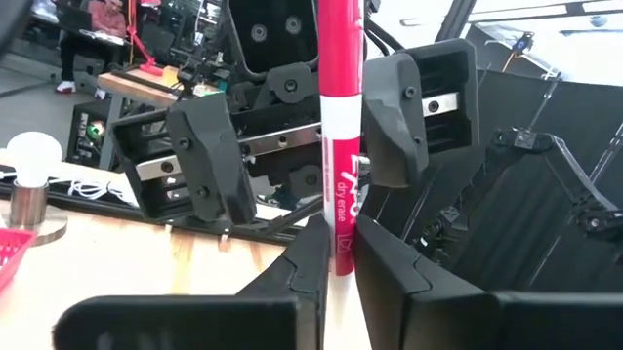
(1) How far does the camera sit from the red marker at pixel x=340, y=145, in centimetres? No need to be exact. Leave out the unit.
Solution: 9
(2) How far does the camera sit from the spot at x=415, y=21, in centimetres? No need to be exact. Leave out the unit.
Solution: 377
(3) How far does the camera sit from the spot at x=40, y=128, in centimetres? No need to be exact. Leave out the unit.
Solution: 257
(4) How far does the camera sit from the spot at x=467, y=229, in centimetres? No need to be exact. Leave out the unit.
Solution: 79
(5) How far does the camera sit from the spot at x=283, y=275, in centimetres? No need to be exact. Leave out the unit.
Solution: 7
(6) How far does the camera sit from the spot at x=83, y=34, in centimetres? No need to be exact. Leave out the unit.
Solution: 319
